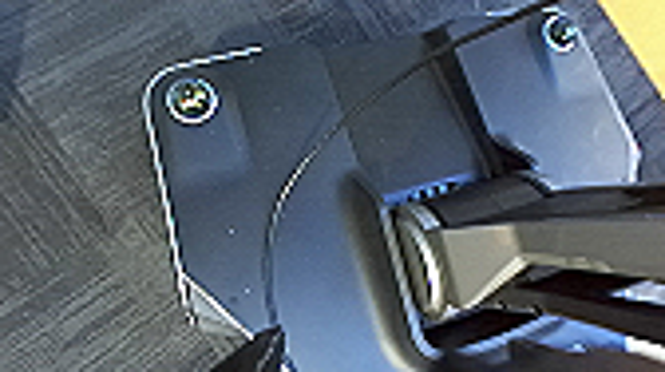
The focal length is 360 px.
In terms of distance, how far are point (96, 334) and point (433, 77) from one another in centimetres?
69.7

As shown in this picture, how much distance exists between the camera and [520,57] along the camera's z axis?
510mm

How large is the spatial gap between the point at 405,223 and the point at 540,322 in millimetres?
208

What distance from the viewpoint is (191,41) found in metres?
0.69

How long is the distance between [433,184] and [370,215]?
0.12 metres

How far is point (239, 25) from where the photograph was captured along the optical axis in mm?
708

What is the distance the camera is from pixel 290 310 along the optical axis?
1.258 feet

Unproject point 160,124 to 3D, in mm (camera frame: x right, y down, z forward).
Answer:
(-191, -81, 404)

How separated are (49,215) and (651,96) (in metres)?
1.50

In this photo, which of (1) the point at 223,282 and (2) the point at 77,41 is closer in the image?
(1) the point at 223,282

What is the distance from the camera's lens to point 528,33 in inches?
20.46

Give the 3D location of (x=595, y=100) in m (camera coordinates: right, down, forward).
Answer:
(0.392, -0.139, 0.516)

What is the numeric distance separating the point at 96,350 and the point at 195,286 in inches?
15.32

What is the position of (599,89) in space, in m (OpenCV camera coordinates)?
(0.402, -0.158, 0.521)

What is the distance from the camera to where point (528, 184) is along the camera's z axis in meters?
0.37

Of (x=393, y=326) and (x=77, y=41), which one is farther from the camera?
(x=77, y=41)

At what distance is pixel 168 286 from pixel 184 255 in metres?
0.31

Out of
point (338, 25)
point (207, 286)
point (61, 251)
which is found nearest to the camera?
point (207, 286)

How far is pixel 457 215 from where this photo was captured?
1.250 feet

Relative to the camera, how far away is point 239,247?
1.284 feet

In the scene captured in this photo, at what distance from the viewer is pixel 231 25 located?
0.70m

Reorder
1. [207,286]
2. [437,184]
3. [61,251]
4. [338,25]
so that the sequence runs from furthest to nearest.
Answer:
1. [338,25]
2. [61,251]
3. [437,184]
4. [207,286]

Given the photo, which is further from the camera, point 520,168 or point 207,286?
point 520,168
